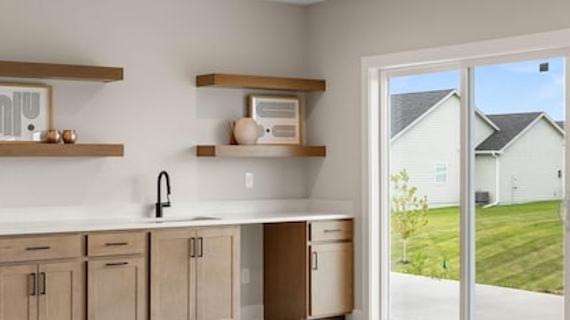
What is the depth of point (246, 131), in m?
6.539
